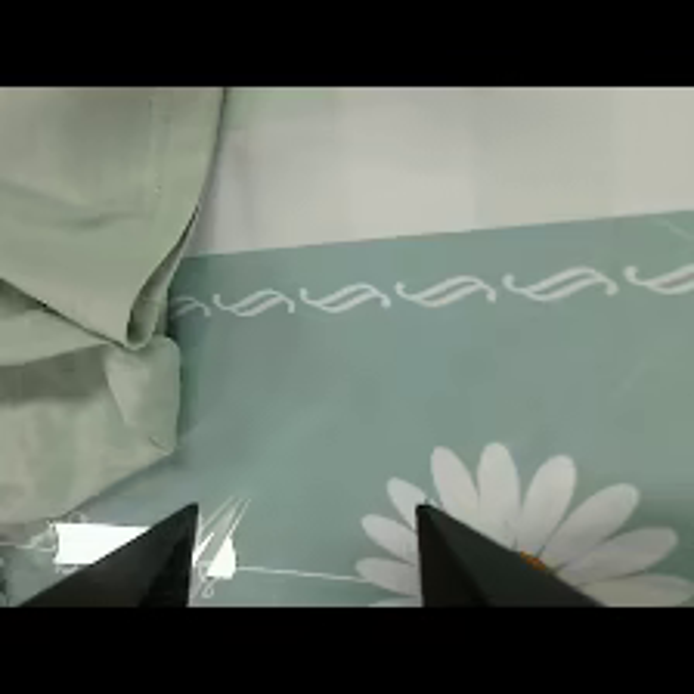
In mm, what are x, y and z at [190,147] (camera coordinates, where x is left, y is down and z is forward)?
(39, -85, 250)

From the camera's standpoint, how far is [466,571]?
0.508ft

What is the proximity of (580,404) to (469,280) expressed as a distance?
55mm

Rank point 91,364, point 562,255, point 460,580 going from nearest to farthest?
1. point 460,580
2. point 562,255
3. point 91,364

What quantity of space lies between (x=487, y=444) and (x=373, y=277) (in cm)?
7.2

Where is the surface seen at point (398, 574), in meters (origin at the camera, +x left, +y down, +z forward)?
(-0.039, 0.075, 0.284)

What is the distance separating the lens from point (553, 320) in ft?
0.750

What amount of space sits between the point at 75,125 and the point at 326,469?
160mm

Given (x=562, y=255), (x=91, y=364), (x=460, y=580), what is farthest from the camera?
(x=91, y=364)

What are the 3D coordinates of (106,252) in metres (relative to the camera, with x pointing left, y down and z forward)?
(0.076, -0.053, 0.279)

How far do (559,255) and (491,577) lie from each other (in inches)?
4.62

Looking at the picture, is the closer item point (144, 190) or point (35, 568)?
point (144, 190)

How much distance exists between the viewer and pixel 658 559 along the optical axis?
242 millimetres

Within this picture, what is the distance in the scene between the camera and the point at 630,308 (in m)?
0.219

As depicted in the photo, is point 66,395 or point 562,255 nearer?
point 562,255

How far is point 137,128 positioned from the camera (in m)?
0.254

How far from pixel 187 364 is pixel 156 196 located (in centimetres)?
6.6

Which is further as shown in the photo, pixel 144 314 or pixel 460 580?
pixel 144 314

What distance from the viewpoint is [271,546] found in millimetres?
303

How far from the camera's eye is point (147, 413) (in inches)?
11.90

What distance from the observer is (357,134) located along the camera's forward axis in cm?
22.9

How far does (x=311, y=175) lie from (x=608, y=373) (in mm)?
117

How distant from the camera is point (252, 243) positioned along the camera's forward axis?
256 millimetres
